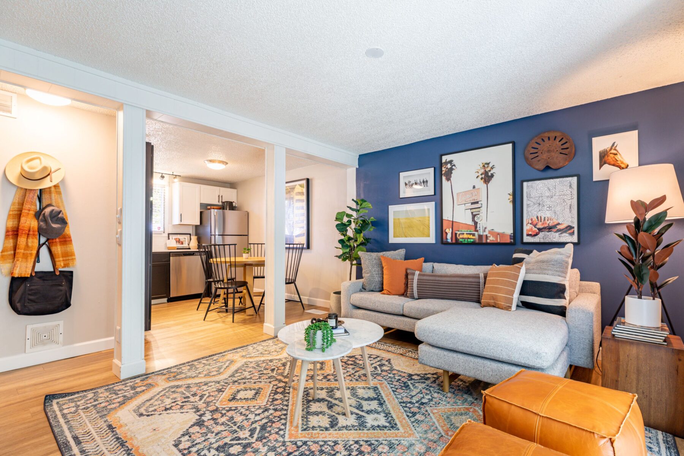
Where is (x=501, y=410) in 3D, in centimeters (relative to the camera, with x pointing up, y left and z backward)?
(-80, -69, -140)

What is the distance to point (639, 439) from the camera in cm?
124

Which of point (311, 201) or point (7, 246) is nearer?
point (7, 246)

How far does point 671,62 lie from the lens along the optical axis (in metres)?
2.36

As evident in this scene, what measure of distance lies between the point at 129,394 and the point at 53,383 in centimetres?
75

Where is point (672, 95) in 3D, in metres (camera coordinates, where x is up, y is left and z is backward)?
(1.10, -2.75, -2.68)

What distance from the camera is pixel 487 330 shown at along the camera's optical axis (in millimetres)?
2135

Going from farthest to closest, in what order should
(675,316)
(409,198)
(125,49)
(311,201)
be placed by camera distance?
(311,201)
(409,198)
(675,316)
(125,49)

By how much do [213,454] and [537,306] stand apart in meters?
2.52

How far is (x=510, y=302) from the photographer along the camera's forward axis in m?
2.68

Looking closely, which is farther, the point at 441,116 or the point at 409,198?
the point at 409,198

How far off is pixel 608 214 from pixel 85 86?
4176mm

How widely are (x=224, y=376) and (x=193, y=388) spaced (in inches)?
10.0

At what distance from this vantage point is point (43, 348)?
9.52ft

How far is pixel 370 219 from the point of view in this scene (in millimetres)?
4543

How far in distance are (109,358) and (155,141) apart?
2.62 meters

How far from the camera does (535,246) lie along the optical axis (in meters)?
3.34

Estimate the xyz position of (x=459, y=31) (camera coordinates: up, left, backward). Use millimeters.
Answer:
(1222, -730, -2004)

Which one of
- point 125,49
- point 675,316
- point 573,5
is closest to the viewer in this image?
point 573,5

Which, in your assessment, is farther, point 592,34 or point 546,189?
point 546,189

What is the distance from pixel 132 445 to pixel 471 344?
2046 mm

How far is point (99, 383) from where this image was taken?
245 centimetres

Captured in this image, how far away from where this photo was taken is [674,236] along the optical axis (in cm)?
268
